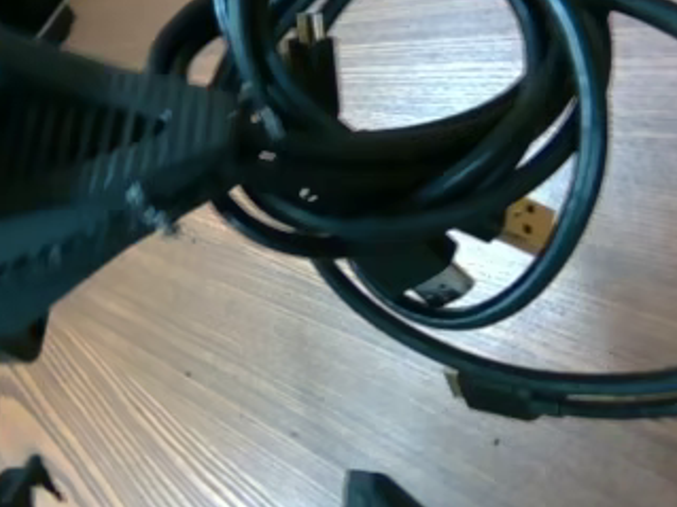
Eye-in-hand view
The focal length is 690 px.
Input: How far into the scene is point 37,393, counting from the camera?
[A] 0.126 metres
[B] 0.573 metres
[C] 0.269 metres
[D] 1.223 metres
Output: B
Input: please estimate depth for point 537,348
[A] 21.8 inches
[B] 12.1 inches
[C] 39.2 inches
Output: B
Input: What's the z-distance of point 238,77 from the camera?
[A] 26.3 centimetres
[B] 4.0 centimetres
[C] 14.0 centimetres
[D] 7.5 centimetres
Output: C
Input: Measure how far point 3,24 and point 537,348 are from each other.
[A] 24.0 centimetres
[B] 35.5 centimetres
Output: A
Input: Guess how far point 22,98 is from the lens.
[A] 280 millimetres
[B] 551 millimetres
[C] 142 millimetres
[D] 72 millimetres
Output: C
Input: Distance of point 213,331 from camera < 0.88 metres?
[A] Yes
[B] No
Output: A
